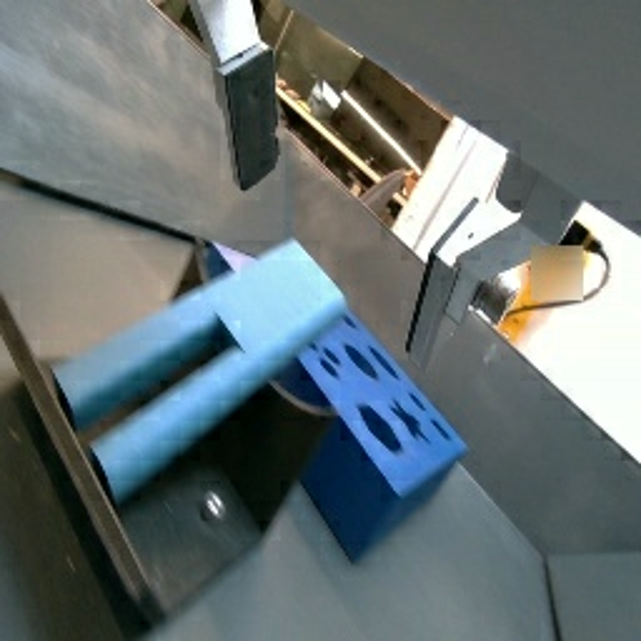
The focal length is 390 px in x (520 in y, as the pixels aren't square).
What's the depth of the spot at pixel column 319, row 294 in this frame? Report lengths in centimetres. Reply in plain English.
I'd say 23.8 centimetres.
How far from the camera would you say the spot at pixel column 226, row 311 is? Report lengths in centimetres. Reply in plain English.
I'd estimate 21.0 centimetres.
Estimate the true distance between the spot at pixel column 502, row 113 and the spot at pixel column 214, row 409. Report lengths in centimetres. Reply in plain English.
I get 15.2 centimetres.
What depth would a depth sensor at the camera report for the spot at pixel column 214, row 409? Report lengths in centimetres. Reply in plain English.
Estimated at 18.3 centimetres.
